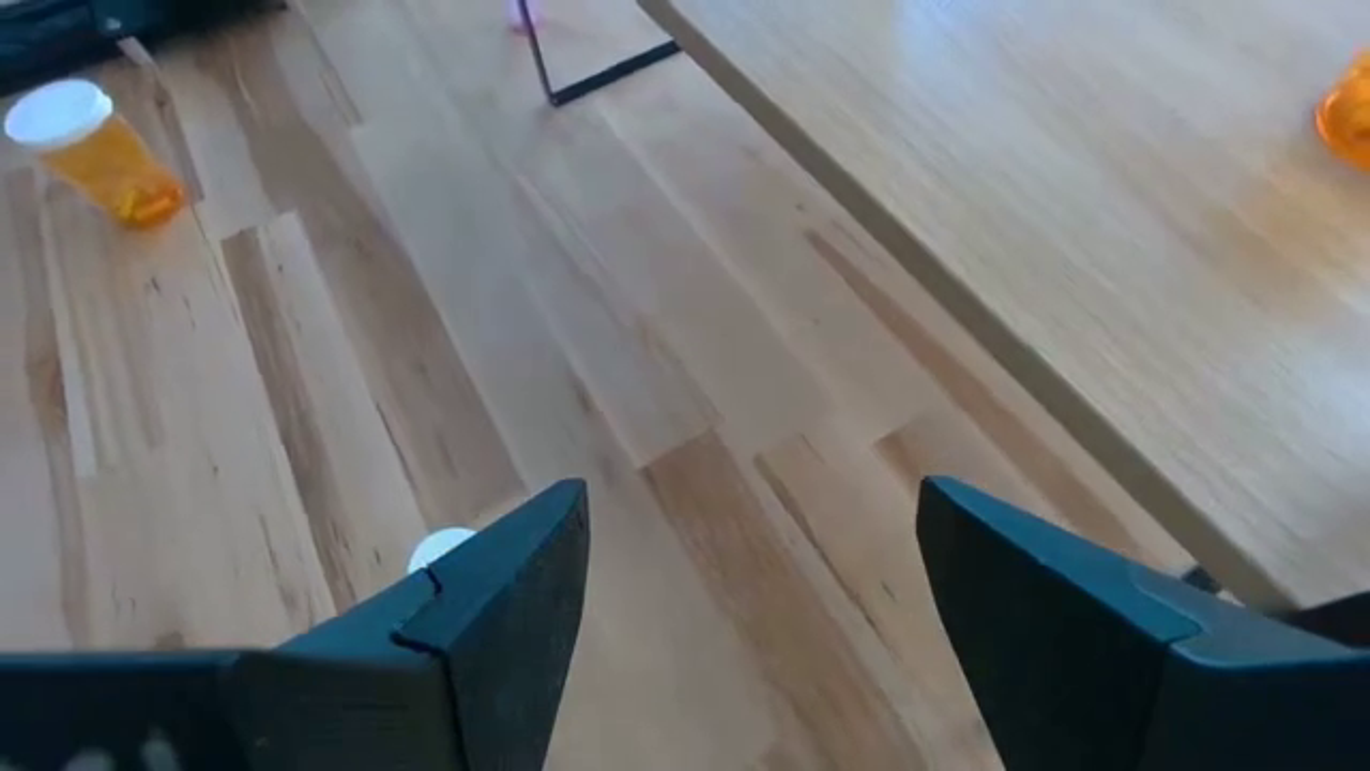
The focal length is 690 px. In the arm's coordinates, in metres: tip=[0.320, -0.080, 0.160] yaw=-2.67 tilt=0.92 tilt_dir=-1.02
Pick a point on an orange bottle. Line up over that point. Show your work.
Orange bottle: pixel (1334, 118)
Going straight down, the gripper lands at: (772, 683)
Error right in the picture: about 0.142 m
Error up in the picture: about 0.103 m
Picture right, in the arm's axes = (cos(yaw), sin(yaw)) = (cos(-2.67), sin(-2.67)) = (-0.891, -0.454)
Picture up, in the arm's axes = (-sin(yaw), cos(yaw)) = (0.454, -0.891)
Move = error right * picture right + error up * picture up = 0.142 * (-0.891, -0.454) + 0.103 * (0.454, -0.891) = (-0.080, -0.156) m
Target = tip + move = (0.320, -0.080) + (-0.080, -0.156) = (0.240, -0.236) m
Distance to move = sqrt((-0.080)^2 + (-0.156)^2) = 0.175 m
Lined up already (within 0.02 m)? 0.175 >= 0.02, so no
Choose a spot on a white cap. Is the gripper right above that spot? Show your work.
White cap: pixel (58, 114)
Going straight down, the gripper lands at: (772, 683)
Error right in the picture: about -0.343 m
Error up in the picture: about 0.254 m
Picture right, in the arm's axes = (cos(yaw), sin(yaw)) = (cos(-2.67), sin(-2.67)) = (-0.891, -0.454)
Picture up, in the arm's axes = (-sin(yaw), cos(yaw)) = (0.454, -0.891)
Move = error right * picture right + error up * picture up = -0.343 * (-0.891, -0.454) + 0.254 * (0.454, -0.891) = (0.421, -0.071) m
Target = tip + move = (0.320, -0.080) + (0.421, -0.071) = (0.741, -0.151) m
Distance to move = sqrt(0.421^2 + (-0.071)^2) = 0.427 m
Lined up (within 0.02 m)? 0.427 >= 0.02, so no
